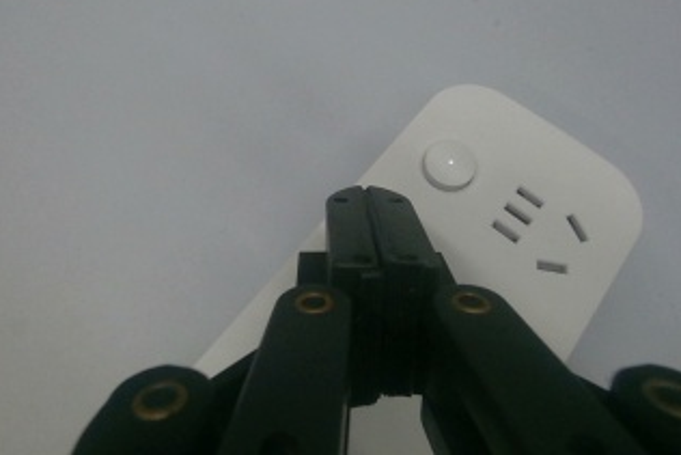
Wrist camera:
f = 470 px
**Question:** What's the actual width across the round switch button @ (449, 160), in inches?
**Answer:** About 0.6 in.

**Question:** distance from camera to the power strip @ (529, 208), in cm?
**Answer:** About 12.4 cm.

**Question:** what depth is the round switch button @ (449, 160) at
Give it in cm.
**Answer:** About 12.7 cm.

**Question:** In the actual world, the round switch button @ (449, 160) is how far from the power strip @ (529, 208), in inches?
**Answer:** About 1.0 in.

